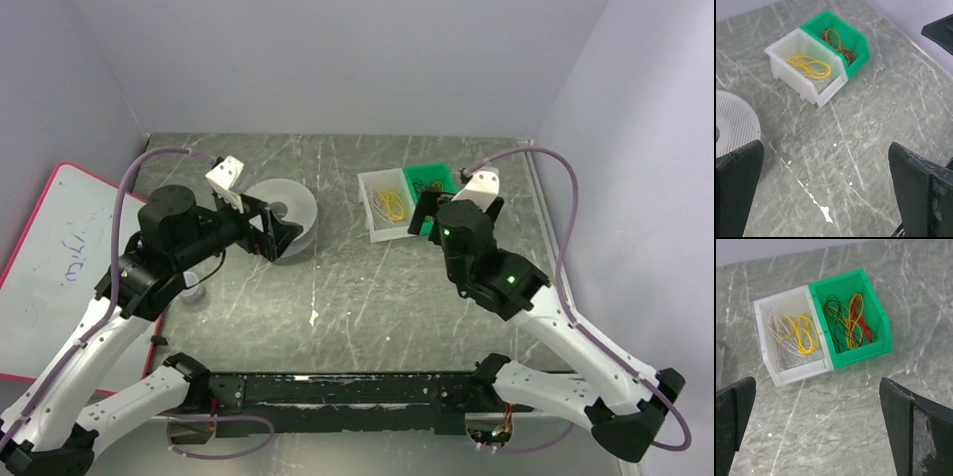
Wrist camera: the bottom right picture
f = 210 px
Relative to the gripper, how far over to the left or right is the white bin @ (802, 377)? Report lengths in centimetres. Probably 4.0 centimetres to the left.
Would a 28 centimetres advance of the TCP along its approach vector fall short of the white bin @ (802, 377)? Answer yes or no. No
